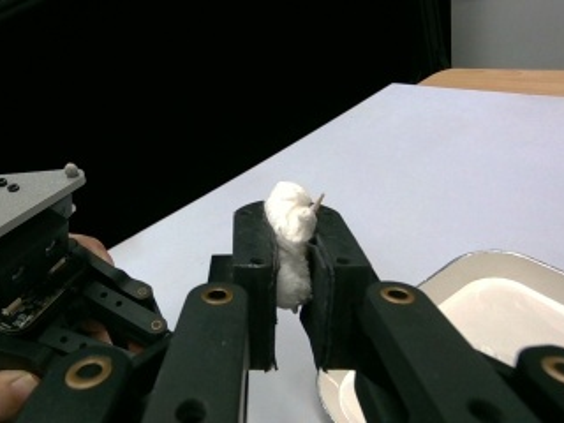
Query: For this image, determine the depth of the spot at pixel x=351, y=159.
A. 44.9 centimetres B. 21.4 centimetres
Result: A. 44.9 centimetres
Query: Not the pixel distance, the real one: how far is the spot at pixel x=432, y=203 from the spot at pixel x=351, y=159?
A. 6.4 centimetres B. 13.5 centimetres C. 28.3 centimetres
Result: B. 13.5 centimetres
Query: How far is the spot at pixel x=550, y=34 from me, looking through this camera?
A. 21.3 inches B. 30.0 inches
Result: B. 30.0 inches
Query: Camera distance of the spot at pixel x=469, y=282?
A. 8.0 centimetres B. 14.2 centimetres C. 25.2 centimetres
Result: C. 25.2 centimetres
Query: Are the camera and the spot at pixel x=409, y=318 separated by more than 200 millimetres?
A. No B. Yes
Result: A. No
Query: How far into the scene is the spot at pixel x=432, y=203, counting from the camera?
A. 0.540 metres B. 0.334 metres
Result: B. 0.334 metres
